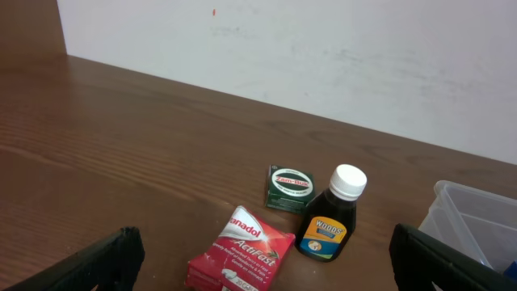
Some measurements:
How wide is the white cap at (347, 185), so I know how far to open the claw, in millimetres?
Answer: Approximately 28 millimetres
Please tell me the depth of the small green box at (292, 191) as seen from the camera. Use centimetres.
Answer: Approximately 33.5 centimetres
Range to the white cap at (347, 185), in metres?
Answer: Approximately 0.230 metres
